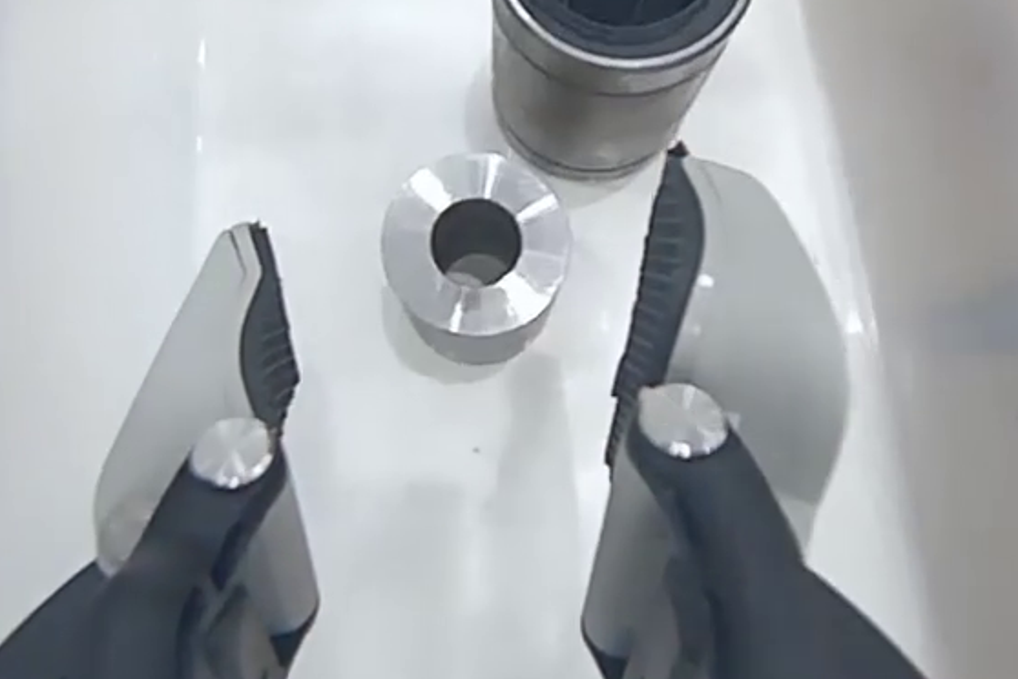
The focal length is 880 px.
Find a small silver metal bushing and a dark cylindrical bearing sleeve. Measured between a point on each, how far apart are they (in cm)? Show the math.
Small silver metal bushing: pixel (475, 289), depth: about 17.2 cm
Dark cylindrical bearing sleeve: pixel (621, 33), depth: about 16.3 cm
Gap in the image plane: about 5.6 cm
Depth gap = 17.2 - 16.3 = 0.9 cm
Distance = sqrt(gap in the image plane^2 + depth gap^2) = sqrt(5.6^2 + 0.9^2) = 5.7 cm
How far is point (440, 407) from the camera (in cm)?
21.4
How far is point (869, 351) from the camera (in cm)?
21.5
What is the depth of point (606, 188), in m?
0.227
